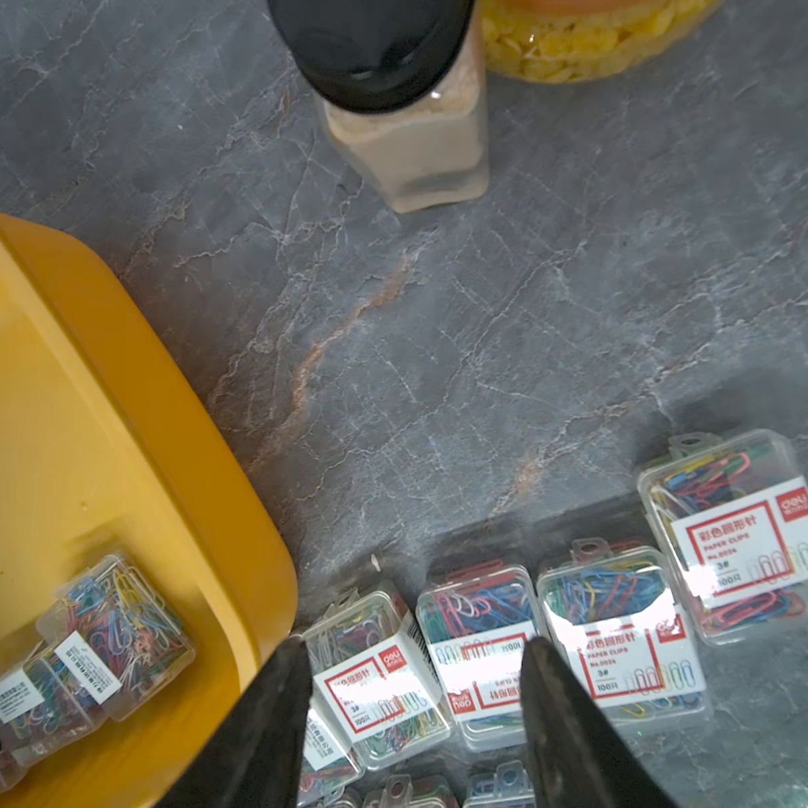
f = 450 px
Measured at the fingertips, my distance to the jar at (551, 40) is 0.174 m.
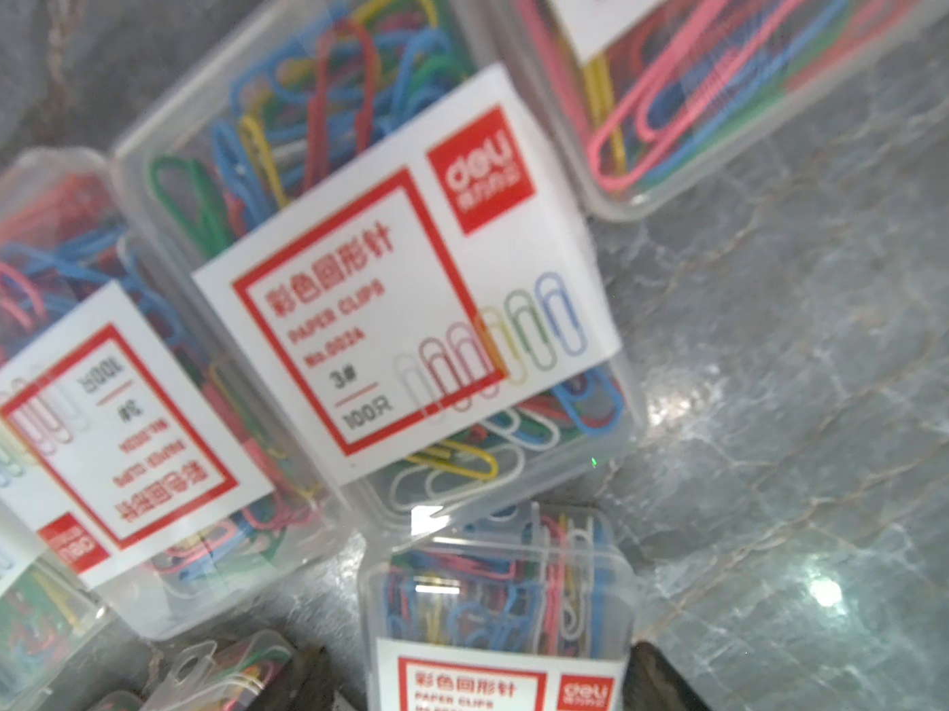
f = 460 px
Measured at the fingertips, my distance to the case at (714, 69) is 0.100 m.
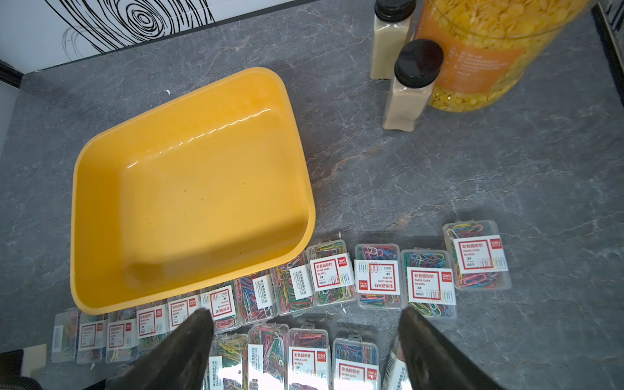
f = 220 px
Measured at the fingertips, my distance to the jar at (492, 35) is 0.260 m.
